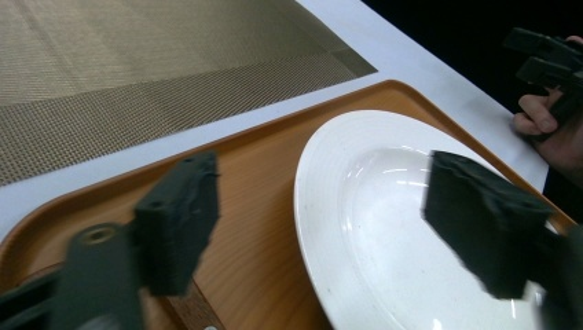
<question>Range to the plate seen at <371, 227>? A rough figure will do. Answer in a sentence.</question>
<answer>Along the camera's viewing axis, the plate seen at <371, 227> is 19 centimetres out.</answer>
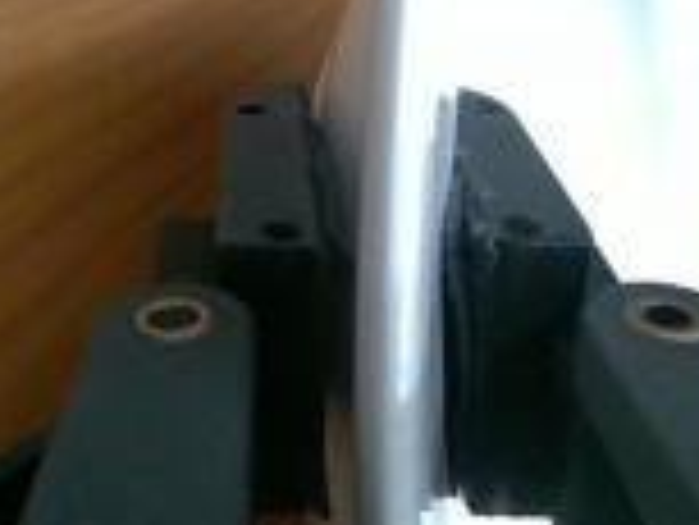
<question>Range to point <481, 230>? A rough figure will do. Answer in a sentence.</question>
<answer>Along the camera's viewing axis, point <481, 230> is 8 centimetres out.</answer>
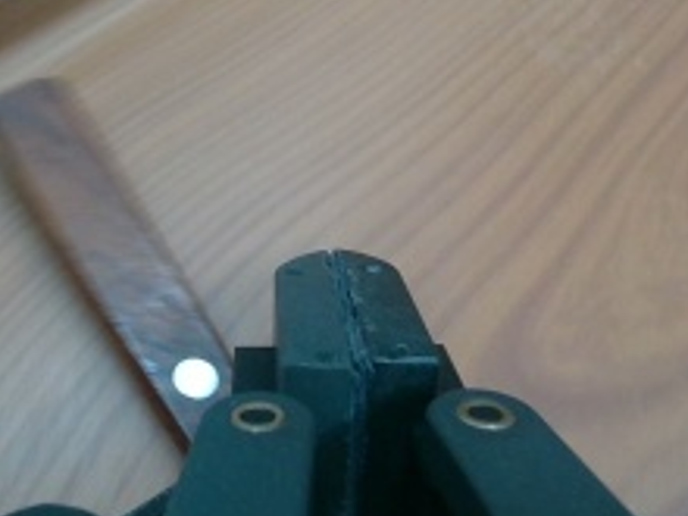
<question>Range to point <364, 498>? A rough figure will do. Answer in a sentence.</question>
<answer>Along the camera's viewing axis, point <364, 498> is 8 centimetres out.</answer>
